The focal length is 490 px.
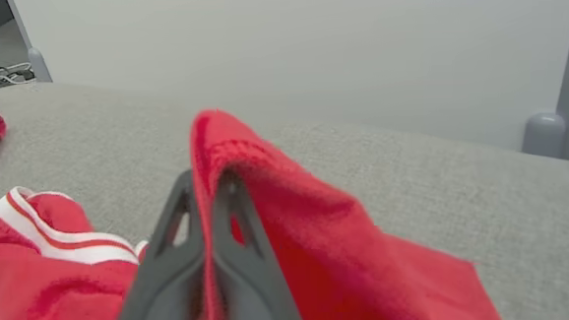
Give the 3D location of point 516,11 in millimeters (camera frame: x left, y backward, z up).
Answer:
(-235, -527, 153)

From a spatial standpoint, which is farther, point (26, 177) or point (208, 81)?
point (208, 81)

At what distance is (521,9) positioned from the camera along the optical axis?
523mm

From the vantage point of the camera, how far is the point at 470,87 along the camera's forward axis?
0.594 meters

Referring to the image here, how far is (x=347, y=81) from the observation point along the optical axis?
0.665m

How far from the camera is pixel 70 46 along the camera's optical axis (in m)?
0.926

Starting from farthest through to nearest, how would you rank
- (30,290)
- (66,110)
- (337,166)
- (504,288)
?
(66,110), (337,166), (504,288), (30,290)

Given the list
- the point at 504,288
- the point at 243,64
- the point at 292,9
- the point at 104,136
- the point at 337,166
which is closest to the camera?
the point at 504,288

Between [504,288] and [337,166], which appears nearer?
[504,288]

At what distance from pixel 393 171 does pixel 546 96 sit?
33.3 cm

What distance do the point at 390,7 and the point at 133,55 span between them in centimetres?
47.9

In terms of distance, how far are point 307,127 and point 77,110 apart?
23.4 cm

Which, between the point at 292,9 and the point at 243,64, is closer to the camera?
the point at 292,9

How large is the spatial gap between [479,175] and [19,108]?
43.2cm

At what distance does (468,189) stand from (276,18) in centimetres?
43.7

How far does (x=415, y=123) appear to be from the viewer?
65.1 centimetres

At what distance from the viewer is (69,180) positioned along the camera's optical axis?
1.095 ft

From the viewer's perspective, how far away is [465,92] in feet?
1.965

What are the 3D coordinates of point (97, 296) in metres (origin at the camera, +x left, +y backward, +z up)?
(0.073, -0.179, -0.053)

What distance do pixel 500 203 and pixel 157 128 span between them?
0.260 m

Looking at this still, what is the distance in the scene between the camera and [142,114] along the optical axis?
42.8cm

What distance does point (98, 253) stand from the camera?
0.672 feet

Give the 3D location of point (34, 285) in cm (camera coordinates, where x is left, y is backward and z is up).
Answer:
(10.5, -18.9, -5.3)
